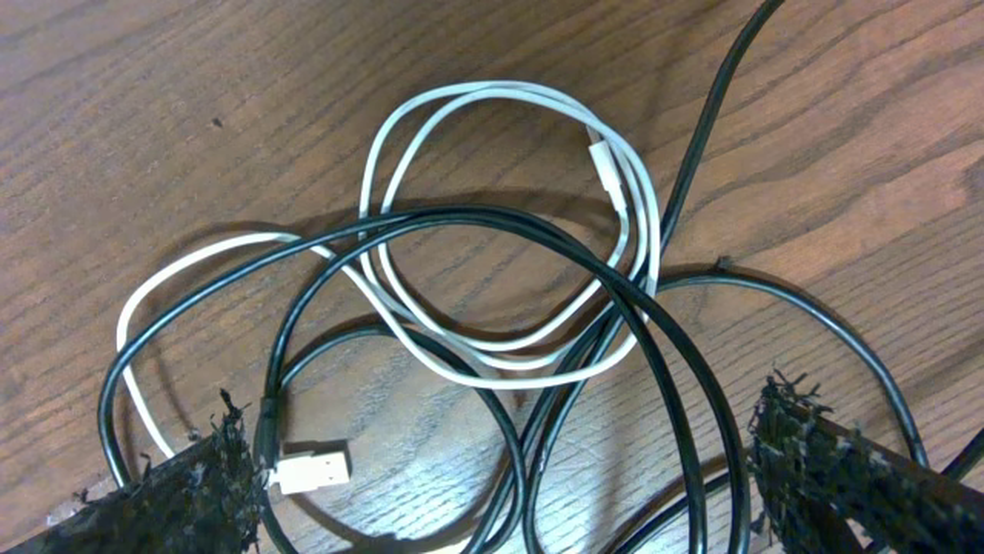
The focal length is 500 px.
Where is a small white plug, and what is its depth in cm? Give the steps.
Pixel: (305, 471)
Endpoints: (269, 478), (346, 465)
Span in the image = √((346 − 269)² + (478 − 465)²) = 78 px
Real span ≈ 3.1 cm
Distance from the camera = focal length × real span ÷ span in the image = 500 × 3.1 ÷ 78 = 19.9 cm
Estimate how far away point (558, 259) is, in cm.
18.5
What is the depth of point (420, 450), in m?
0.191
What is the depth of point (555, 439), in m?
0.191
